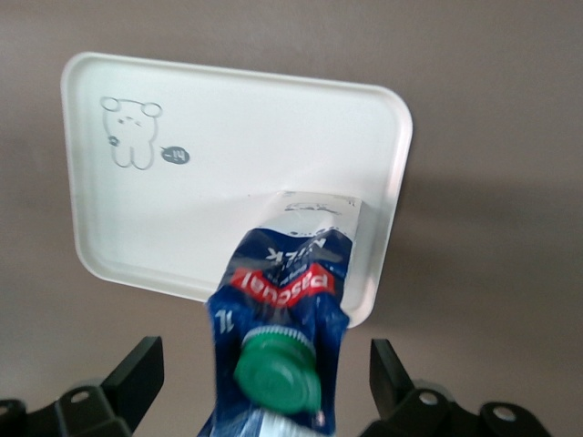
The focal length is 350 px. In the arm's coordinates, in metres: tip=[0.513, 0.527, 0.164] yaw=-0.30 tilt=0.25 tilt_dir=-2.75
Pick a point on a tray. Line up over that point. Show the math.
Tray: at (180, 149)
Where the gripper would land: (270, 348)
Error right in the picture ≈ -0.125 m
Error up in the picture ≈ 0.076 m
Picture right, in the arm's axes = (cos(yaw), sin(yaw)) = (cos(-0.30), sin(-0.30)) = (0.955, -0.296)
Picture up, in the arm's axes = (-sin(yaw), cos(yaw)) = (0.296, 0.955)
Move = error right × picture right + error up × picture up = -0.125 × (0.955, -0.296) + 0.076 × (0.296, 0.955) = (-0.097, 0.110) m
Goal = tip + move = (0.513, 0.527) + (-0.097, 0.110) = (0.416, 0.637) m
Length of the move = √((-0.097)² + 0.110²) = 0.147 m
Lined up before moving (within 0.02 m)? 0.147 ≥ 0.02, so no
